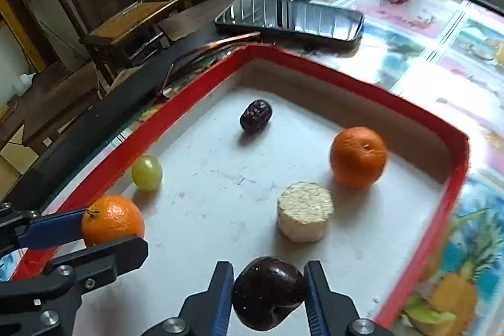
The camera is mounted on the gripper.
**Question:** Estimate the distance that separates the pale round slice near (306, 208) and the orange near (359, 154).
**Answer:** Roughly 4.3 centimetres.

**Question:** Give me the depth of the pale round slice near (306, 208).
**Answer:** 15.7 centimetres or so.

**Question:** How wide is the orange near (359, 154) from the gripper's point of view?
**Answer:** About 3.3 centimetres across.

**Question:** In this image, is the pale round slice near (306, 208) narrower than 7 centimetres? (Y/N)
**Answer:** Y

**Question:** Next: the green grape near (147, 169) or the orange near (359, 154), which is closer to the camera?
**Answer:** The orange, I think.

